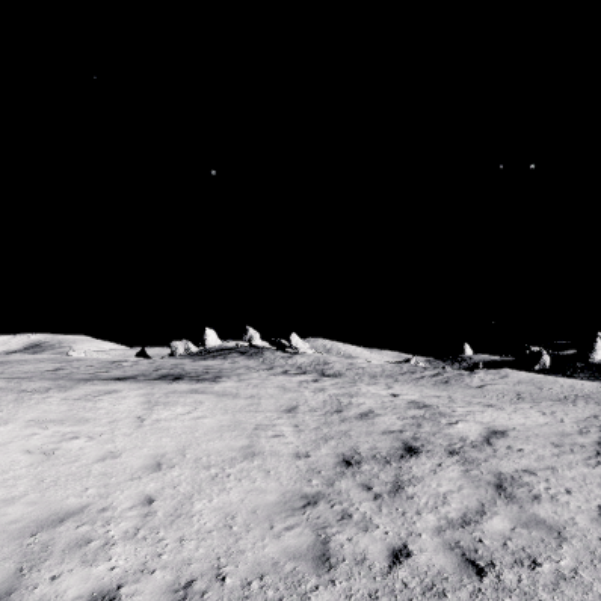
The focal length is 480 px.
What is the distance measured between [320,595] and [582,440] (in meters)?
11.6

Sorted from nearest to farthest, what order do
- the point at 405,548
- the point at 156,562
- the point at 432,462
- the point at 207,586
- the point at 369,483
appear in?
the point at 207,586 < the point at 156,562 < the point at 405,548 < the point at 369,483 < the point at 432,462

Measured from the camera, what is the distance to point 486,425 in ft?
52.5

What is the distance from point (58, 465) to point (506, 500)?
8.54 meters

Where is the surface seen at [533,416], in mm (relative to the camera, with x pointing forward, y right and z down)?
(18070, 8739, 4478)

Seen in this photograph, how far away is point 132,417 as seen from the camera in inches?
463

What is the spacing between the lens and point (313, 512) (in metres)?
7.92

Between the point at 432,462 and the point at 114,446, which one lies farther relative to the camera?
the point at 432,462

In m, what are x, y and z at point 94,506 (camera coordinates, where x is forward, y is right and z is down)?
(7.37, -3.32, 3.35)

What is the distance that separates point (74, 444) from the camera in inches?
383

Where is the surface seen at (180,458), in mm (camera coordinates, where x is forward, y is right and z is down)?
(9681, -2502, 3337)

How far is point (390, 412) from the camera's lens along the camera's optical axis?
53.4 feet

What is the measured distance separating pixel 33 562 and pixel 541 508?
333 inches

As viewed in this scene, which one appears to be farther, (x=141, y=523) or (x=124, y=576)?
(x=141, y=523)

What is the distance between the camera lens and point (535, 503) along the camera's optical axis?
8.94 metres

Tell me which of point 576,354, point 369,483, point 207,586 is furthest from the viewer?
point 576,354

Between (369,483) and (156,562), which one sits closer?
(156,562)

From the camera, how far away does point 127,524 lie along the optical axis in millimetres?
7005

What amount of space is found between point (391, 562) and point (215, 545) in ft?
8.39

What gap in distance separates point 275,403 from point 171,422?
4.08 m

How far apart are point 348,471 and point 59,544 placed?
5685 mm

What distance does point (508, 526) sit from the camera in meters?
7.94

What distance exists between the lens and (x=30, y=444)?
9.37 meters
